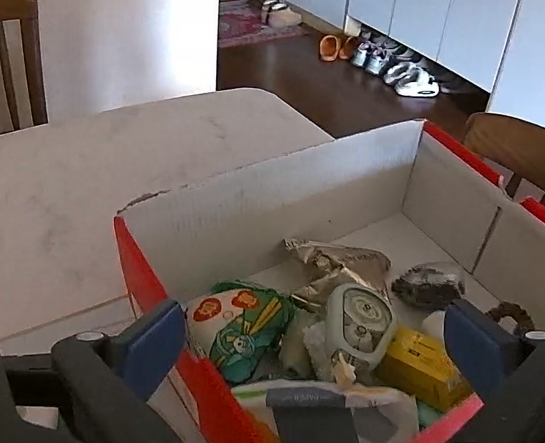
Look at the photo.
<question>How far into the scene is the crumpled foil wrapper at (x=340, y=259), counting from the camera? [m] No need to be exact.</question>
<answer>It's roughly 0.39 meters from the lens.</answer>
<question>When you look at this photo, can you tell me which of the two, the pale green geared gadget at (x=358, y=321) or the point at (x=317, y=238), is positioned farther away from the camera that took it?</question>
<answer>My answer is the point at (x=317, y=238).</answer>
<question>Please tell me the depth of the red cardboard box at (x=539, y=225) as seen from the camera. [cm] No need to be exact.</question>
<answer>The depth is 35 centimeters.</answer>
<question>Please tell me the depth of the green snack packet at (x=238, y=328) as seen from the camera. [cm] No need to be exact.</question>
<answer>About 33 centimeters from the camera.</answer>
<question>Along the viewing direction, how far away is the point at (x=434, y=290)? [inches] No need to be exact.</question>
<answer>That's 15 inches.</answer>
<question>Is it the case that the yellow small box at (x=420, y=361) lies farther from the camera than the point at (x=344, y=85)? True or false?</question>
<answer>False.</answer>
